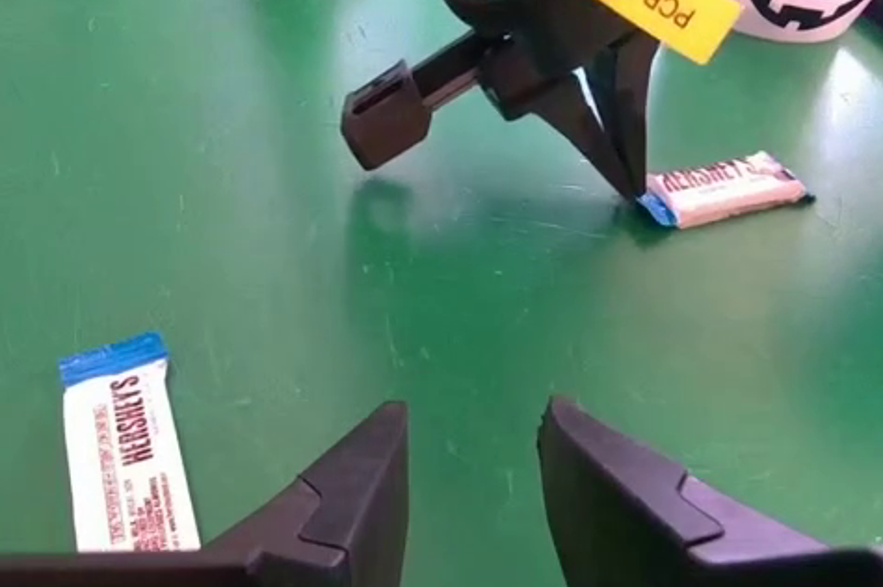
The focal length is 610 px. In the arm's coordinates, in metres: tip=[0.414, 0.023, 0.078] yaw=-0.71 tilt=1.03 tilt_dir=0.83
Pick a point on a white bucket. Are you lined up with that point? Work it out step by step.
White bucket: at (811, 25)
Spot straight below the gripper: (447, 563)
Offset right in the picture ≈ 0.226 m
Offset up in the picture ≈ 0.310 m
Picture right, in the arm's axes = (cos(yaw), sin(yaw)) = (cos(-0.71), sin(-0.71)) = (0.758, -0.652)
Picture up, in the arm's axes = (-sin(yaw), cos(yaw)) = (0.652, 0.758)
Move = offset right × picture right + offset up × picture up = 0.226 × (0.758, -0.652) + 0.310 × (0.652, 0.758) = (0.373, 0.088) m
Target = tip + move = (0.414, 0.023) + (0.373, 0.088) = (0.787, 0.111) m
Distance to move = √(0.373² + 0.088²) = 0.383 m
Lined up (within 0.02 m)? 0.383 ≥ 0.02, so no
